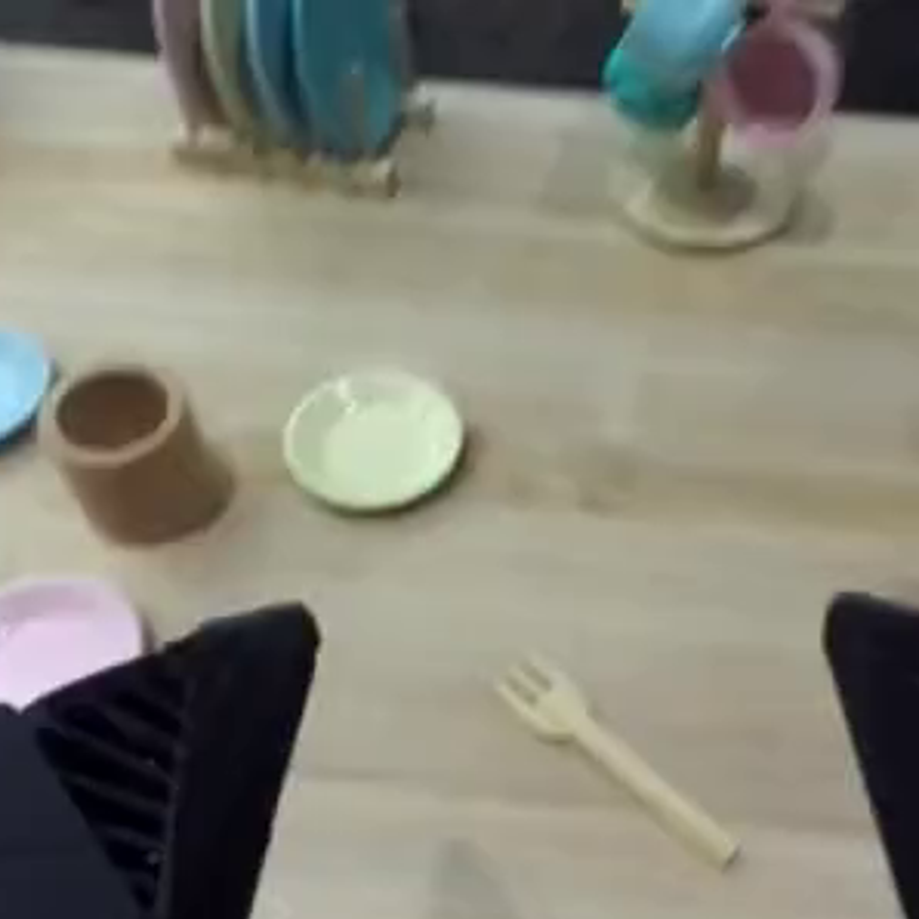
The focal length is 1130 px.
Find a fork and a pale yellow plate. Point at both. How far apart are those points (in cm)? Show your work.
Fork: at (538, 692), depth ≈ 44.2 cm
Pale yellow plate: at (374, 436), depth ≈ 51.5 cm
Difference across the image ≈ 13.1 cm
Depth difference = 51.5 − 44.2 = 7.3 cm
Distance = √(difference across the image² + depth difference²) = √(13.1² + 7.3²) = 15.0 cm
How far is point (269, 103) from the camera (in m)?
0.573
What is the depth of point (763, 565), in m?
0.486
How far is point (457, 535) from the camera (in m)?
0.490
